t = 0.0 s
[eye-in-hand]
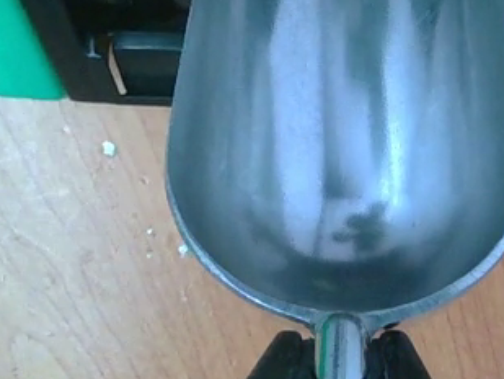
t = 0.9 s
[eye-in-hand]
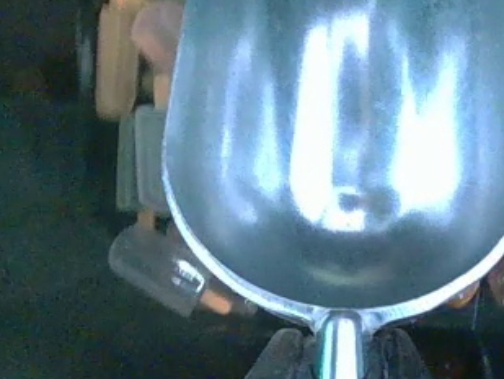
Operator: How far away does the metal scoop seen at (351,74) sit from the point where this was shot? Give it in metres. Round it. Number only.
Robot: 0.11
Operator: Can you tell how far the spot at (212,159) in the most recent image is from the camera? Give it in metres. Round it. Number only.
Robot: 0.10
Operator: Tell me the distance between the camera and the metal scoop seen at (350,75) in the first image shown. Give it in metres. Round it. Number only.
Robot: 0.11
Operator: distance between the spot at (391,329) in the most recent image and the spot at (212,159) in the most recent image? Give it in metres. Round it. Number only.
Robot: 0.04
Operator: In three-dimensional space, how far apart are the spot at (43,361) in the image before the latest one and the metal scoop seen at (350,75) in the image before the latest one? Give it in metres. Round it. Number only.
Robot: 0.17
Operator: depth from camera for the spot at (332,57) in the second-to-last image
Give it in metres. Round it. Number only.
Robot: 0.11
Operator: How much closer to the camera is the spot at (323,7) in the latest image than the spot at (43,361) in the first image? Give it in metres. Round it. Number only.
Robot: 0.12
